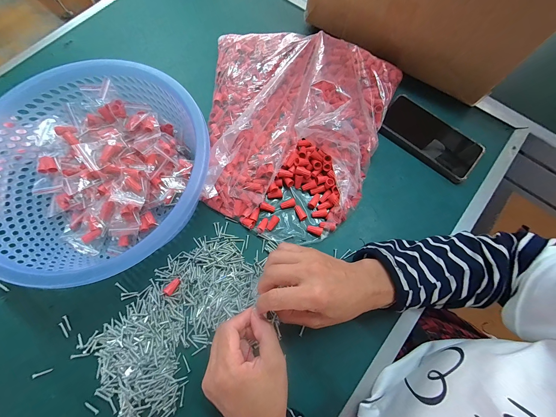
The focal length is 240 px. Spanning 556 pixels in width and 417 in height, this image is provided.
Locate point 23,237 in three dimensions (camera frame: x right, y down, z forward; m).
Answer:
(-0.304, 0.034, 0.282)

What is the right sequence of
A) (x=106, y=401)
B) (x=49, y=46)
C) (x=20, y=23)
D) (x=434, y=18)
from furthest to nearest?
(x=20, y=23) > (x=49, y=46) > (x=434, y=18) > (x=106, y=401)

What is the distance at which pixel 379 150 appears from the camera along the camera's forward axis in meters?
0.38

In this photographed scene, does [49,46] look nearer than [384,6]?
No

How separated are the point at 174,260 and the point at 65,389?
0.625 feet

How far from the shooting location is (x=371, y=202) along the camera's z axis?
35.9 centimetres

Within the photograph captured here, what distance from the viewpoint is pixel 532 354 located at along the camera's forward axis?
7.92 inches

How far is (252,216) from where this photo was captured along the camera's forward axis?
342mm

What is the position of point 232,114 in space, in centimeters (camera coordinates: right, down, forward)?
(-7.1, -14.6, 36.5)

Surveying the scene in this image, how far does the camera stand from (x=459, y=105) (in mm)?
407

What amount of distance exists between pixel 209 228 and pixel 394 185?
291 millimetres

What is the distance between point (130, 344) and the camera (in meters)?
0.29

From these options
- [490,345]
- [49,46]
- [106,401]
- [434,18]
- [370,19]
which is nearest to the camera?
[490,345]

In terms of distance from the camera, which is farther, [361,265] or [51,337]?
[51,337]

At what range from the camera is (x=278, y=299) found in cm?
22.4

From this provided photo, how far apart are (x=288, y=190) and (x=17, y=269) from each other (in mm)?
313

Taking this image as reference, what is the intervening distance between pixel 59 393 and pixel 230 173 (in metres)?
0.34

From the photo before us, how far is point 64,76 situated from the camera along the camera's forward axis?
11.94 inches

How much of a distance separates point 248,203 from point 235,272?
98 mm

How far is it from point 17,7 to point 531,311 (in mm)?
2569

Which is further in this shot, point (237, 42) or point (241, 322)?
point (237, 42)

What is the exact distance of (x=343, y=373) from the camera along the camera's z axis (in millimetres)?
294

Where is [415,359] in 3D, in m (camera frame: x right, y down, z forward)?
(0.170, 0.187, 0.293)
